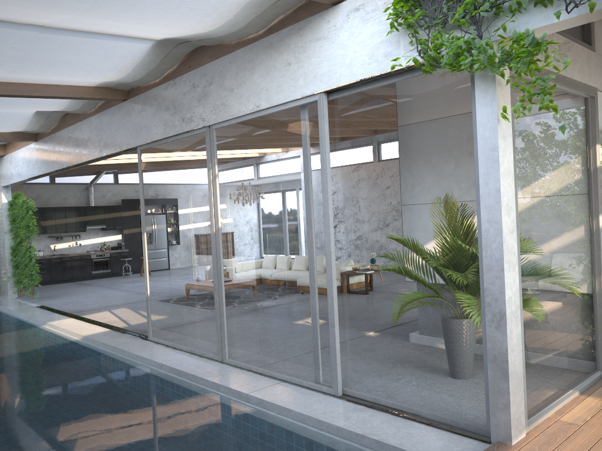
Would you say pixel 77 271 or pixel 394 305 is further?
pixel 77 271

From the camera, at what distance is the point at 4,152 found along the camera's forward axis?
12.3m

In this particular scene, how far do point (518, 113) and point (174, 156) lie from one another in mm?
4470

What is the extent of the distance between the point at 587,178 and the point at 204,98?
4.05 m

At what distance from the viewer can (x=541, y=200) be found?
13.3 feet

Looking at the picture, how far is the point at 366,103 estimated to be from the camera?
439cm

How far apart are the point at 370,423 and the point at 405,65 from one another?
278 centimetres

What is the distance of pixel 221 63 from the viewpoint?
18.8 feet

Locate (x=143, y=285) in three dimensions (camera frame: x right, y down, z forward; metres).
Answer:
(-4.26, 1.61, 14.09)

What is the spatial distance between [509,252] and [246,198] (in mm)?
2860

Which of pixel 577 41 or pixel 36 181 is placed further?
pixel 36 181

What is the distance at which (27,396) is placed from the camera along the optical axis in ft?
17.6

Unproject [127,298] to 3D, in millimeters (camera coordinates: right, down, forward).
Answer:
(-3883, 1636, 11653)

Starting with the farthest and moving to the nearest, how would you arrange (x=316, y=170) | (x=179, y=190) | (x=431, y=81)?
(x=179, y=190) > (x=316, y=170) > (x=431, y=81)

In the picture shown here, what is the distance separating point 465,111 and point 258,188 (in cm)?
235

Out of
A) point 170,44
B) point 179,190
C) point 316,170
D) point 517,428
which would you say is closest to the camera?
point 517,428

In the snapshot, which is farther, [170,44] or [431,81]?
[170,44]

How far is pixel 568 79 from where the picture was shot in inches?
172

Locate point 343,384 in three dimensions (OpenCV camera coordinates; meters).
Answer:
(0.39, 1.45, 4.75)

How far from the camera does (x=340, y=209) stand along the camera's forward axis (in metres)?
4.66

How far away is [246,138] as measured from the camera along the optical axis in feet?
18.0

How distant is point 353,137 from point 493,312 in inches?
73.7

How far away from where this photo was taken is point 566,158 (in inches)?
173
